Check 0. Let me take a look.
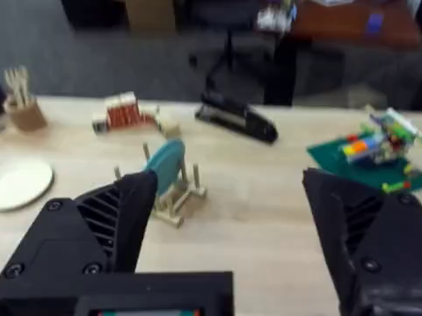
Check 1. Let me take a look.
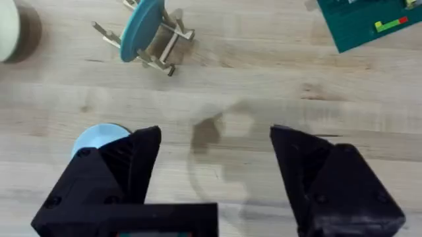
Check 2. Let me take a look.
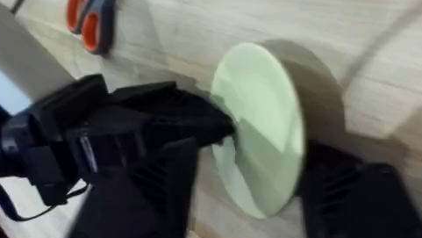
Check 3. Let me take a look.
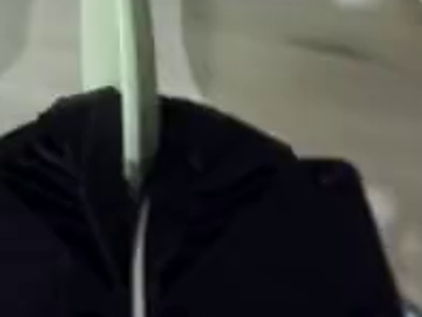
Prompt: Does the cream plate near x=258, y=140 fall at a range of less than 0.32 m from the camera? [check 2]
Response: Yes.

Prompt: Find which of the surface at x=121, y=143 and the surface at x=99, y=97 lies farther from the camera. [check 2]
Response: The surface at x=99, y=97, it's more distant.

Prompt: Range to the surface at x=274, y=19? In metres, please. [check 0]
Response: Close to 1.33 m.

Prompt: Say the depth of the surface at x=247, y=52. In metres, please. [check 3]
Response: The depth is 0.35 m.

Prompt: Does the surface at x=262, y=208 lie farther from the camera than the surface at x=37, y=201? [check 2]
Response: No.

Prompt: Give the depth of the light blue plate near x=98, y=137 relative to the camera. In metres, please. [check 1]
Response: That's 0.40 m.

